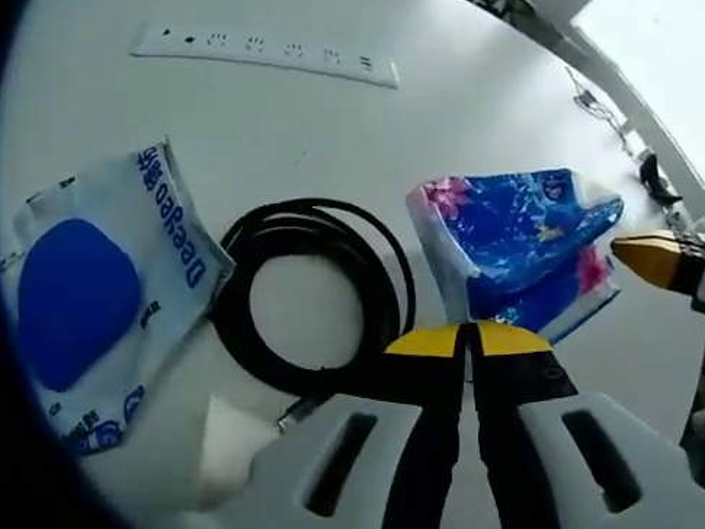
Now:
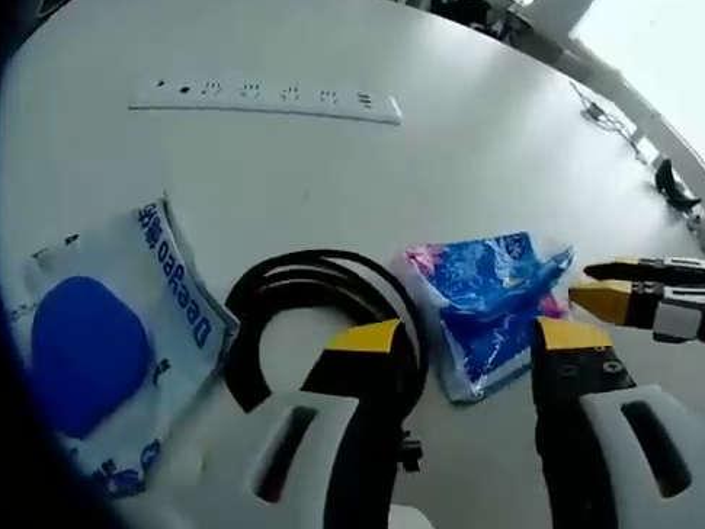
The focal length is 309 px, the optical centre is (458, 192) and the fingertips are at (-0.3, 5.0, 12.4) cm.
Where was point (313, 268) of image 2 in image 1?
[305, 216]
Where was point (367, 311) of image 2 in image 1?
[355, 259]
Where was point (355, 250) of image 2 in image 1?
[349, 201]
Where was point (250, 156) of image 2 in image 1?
[252, 107]
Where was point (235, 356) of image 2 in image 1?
[225, 299]
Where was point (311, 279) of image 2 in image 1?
[303, 227]
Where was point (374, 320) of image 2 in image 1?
[362, 270]
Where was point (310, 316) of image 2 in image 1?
[301, 262]
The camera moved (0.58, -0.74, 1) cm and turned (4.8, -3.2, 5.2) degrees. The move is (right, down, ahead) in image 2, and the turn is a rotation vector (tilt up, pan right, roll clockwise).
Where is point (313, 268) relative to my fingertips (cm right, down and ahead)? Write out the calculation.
In image 1: (305, 216)
Lens distortion: too large to triangulate
Depth by eye ≈ 16.2 cm
Right of the camera ≈ -8.5 cm
Down from the camera ≈ 4.4 cm
From the fingertips = (right, down, depth) - fingertips = (-8.5, 4.4, 16.2) - (-0.3, 5.0, 12.4) = (-8.2, -0.6, 3.8) cm
If I closed now, would that point be between the fingertips? no
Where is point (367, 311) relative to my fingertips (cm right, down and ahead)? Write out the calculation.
In image 1: (355, 259)
Lens distortion: too large to triangulate
Depth by eye ≈ 16.2 cm
Right of the camera ≈ -5.2 cm
Down from the camera ≈ 6.8 cm
From the fingertips = (right, down, depth) - fingertips = (-5.2, 6.8, 16.2) - (-0.3, 5.0, 12.4) = (-4.9, 1.8, 3.8) cm
If I closed now, would that point be between the fingertips? no
